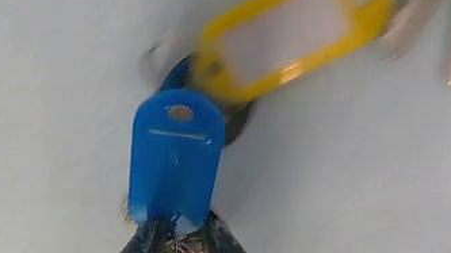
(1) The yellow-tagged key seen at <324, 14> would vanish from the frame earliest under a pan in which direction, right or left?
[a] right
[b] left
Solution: [b]
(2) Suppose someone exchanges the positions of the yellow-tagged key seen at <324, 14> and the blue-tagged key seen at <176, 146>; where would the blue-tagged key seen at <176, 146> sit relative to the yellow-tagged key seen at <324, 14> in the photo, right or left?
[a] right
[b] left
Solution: [a]
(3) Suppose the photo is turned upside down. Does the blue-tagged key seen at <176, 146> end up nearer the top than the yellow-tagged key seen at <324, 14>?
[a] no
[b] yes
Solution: [b]
